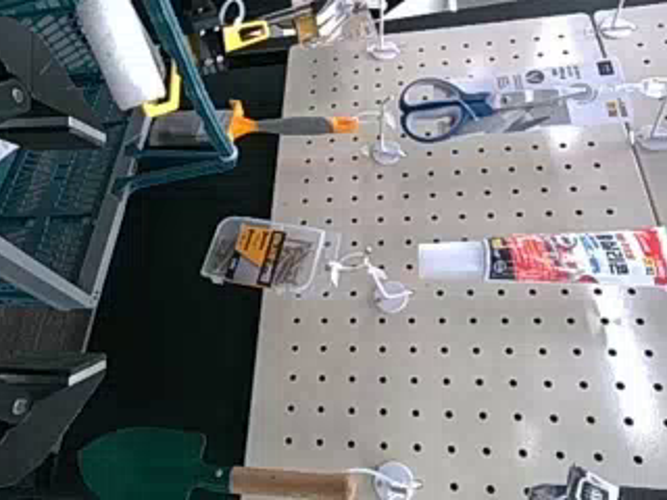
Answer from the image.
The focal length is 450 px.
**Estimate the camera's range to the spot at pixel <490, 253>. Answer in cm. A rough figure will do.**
It's roughly 38 centimetres from the lens.

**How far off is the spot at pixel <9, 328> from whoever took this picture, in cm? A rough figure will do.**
Roughly 49 centimetres from the viewpoint.

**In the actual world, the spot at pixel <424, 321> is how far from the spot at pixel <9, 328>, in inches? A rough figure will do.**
Around 18 inches, point to point.

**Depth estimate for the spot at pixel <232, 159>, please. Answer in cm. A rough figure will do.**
About 42 centimetres.

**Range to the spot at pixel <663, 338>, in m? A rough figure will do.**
0.46 metres from the camera.

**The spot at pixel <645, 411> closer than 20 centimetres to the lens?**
No

